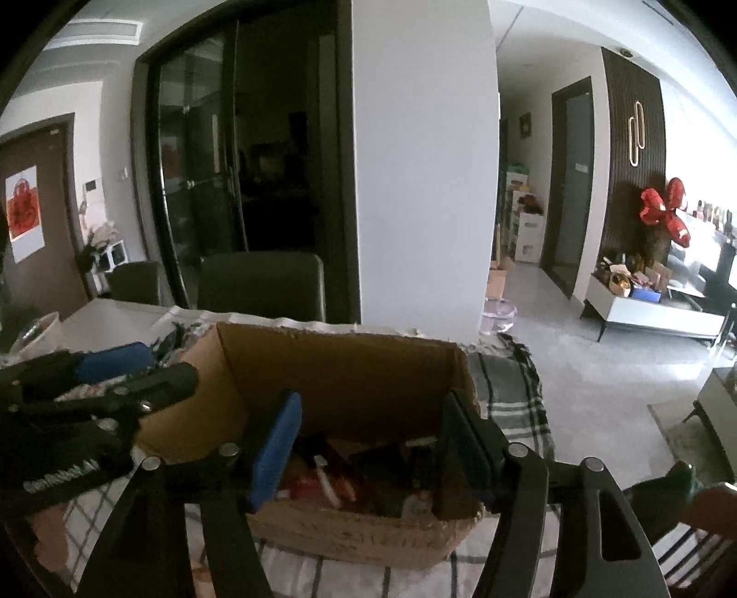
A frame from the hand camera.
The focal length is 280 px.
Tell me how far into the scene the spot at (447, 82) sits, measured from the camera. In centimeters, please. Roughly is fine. 81 cm
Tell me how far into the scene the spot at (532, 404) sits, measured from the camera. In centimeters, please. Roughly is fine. 33 cm
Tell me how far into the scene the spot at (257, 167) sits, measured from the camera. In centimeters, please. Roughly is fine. 127 cm
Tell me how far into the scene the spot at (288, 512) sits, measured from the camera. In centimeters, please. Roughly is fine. 11 cm
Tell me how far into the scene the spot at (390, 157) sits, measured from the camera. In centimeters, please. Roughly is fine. 102 cm
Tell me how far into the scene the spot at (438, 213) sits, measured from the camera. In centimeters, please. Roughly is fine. 111 cm
